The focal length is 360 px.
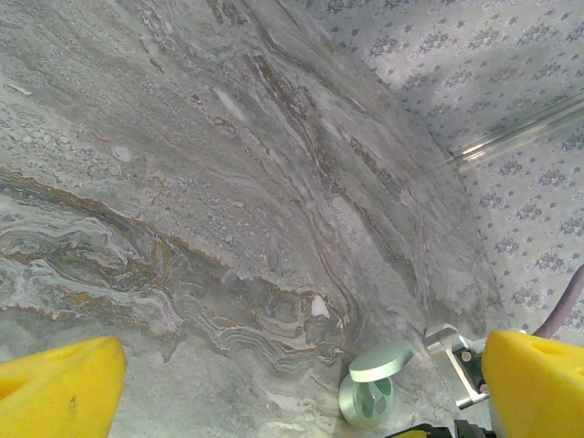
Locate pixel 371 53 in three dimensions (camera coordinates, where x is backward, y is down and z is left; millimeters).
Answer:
(-612, -285, -130)

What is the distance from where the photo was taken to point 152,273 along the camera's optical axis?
19.2 centimetres

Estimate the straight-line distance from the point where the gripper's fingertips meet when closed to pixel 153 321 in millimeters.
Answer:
119

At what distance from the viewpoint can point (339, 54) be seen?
0.53 m

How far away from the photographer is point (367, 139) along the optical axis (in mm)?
489

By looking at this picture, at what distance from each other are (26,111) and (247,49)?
22.0 cm

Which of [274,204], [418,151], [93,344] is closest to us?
[93,344]

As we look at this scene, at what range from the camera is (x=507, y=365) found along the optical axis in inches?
3.26

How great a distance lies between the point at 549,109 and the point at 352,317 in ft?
2.51

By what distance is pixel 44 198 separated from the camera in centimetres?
16.5

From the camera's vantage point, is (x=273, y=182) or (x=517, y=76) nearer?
(x=273, y=182)

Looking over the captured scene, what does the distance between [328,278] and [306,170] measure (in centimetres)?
10.6

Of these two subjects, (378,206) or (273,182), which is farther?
(378,206)

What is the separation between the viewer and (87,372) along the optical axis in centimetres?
7.9

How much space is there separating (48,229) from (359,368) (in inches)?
8.16

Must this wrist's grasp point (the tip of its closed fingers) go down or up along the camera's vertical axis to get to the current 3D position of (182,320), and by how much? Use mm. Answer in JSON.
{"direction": "down", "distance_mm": 20}

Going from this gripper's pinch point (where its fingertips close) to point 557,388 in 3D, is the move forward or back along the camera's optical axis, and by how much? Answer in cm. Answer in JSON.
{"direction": "back", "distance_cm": 2.6}

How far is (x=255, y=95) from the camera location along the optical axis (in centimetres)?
32.7

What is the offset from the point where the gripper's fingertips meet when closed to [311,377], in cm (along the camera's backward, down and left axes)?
(-16.0, 7.7, -0.9)

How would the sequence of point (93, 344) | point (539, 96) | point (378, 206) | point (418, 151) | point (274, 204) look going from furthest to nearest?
point (539, 96) → point (418, 151) → point (378, 206) → point (274, 204) → point (93, 344)

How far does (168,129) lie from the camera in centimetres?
23.5

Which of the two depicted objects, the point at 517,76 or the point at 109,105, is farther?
the point at 517,76

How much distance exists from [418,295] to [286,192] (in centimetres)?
23.0

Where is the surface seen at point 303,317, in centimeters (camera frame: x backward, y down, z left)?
(-26.8, 7.3, -0.5)

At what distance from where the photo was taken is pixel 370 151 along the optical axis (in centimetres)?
47.9

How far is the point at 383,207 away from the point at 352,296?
0.521 feet

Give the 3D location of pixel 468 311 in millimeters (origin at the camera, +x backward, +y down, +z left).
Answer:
(-544, 141, -263)
